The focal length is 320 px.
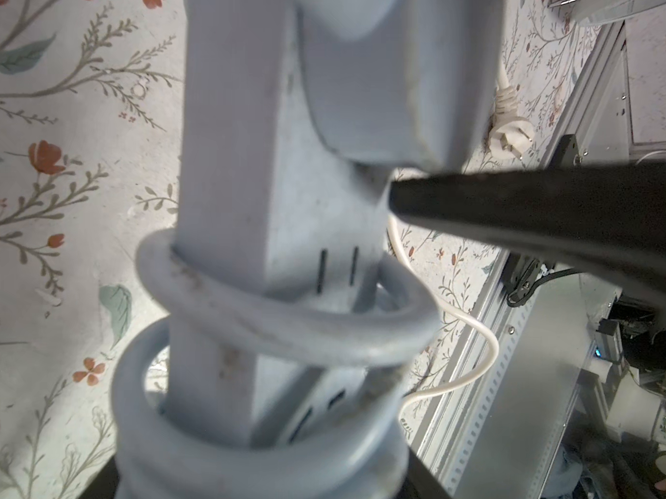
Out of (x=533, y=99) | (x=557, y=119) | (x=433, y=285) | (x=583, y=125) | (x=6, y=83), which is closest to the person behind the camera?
(x=6, y=83)

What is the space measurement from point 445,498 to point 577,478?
106.2 centimetres

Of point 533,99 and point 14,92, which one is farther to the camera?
point 533,99

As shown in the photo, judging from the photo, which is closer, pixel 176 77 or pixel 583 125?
pixel 176 77

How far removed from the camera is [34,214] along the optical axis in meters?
0.10

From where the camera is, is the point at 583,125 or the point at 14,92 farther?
the point at 583,125

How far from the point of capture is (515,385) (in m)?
0.50

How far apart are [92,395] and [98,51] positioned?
135mm

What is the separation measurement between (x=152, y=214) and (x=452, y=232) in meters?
0.12

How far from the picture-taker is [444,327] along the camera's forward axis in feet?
1.14

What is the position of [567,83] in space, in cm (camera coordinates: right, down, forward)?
(26.8, -18.3, 44.5)

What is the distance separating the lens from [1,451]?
4.15 inches

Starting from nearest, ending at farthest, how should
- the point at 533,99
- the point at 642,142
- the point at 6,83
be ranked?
the point at 6,83
the point at 533,99
the point at 642,142

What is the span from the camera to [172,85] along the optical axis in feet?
0.42

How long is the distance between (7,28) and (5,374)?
0.12 meters

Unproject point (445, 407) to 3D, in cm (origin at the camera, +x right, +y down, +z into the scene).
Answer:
(11.7, 16.1, 38.0)

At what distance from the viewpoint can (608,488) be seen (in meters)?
0.88

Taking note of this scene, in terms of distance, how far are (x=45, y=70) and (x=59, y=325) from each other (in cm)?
9.2

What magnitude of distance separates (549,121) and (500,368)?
28.4 centimetres

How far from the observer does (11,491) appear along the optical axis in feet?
0.36

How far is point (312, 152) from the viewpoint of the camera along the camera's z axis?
2.19 inches

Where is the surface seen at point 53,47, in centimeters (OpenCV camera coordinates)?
(-10.0, -6.9, 10.0)

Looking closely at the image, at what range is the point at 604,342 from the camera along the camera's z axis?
28.79 inches
